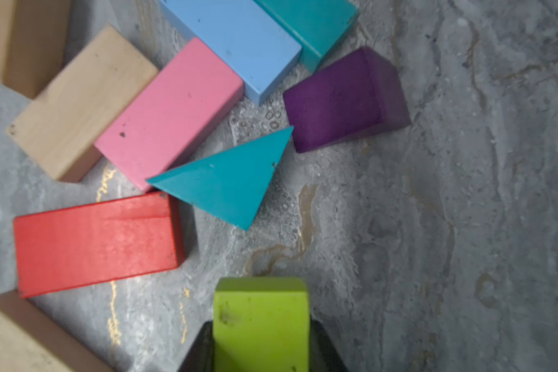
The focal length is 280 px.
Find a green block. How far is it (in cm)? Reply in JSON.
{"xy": [260, 308], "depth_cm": 8.1}
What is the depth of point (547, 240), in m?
0.137
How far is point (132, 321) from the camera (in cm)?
11.8
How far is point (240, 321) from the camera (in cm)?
8.1
